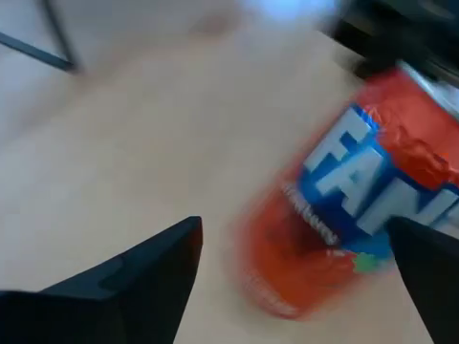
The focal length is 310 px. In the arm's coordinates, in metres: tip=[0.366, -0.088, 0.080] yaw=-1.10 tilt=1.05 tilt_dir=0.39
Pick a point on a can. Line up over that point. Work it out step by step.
Can: at (370, 210)
Where the gripper would land: (264, 304)
Gap right in the image ≈ 0.030 m
Gap up in the image ≈ 0.010 m
Image right, in the arm's axes = (cos(yaw), sin(yaw)) = (cos(-1.10), sin(-1.10)) = (0.454, -0.891)
Image up, in the arm's axes = (-sin(yaw), cos(yaw)) = (0.891, 0.454)
Move = gap right × image right + gap up × image up = 0.030 × (0.454, -0.891) + 0.010 × (0.891, 0.454) = (0.023, -0.022) m
Target = tip + move = (0.366, -0.088) + (0.023, -0.022) = (0.389, -0.110) m
Distance to move = √(0.023² + (-0.022)²) = 0.032 m
Lined up already (within 0.02 m)? 0.032 ≥ 0.02, so no
